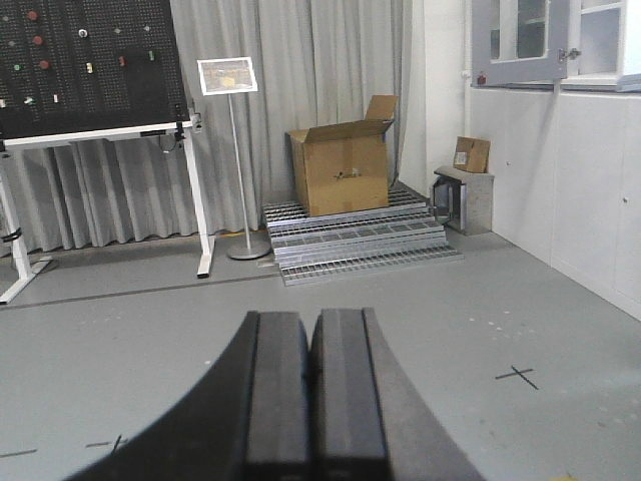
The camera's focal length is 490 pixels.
> Report the depth value at the spot at pixel (384, 213).
a) 84 centimeters
b) 291 centimeters
c) 157 centimeters
b
> Which of these is closer to the viewer: the spot at pixel (245, 244) or the spot at pixel (532, 397)?
a) the spot at pixel (245, 244)
b) the spot at pixel (532, 397)
b
> What's the extra depth of the spot at pixel (468, 100) beyond the spot at pixel (608, 422)?
a) 1537 centimeters
b) 359 centimeters
c) 173 centimeters
d) 742 centimeters
c
> Depth of the spot at pixel (270, 115) from the viewer?
a) 112 centimeters
b) 161 centimeters
c) 231 centimeters
d) 331 centimeters
d
> What's the distance to the spot at pixel (233, 23) from the camera position?
a) 186 centimeters
b) 308 centimeters
b
> Distance of the spot at pixel (233, 23) relative to the spot at pixel (532, 397)?
a) 539 centimeters
b) 1116 centimeters
c) 261 centimeters
d) 126 centimeters
c
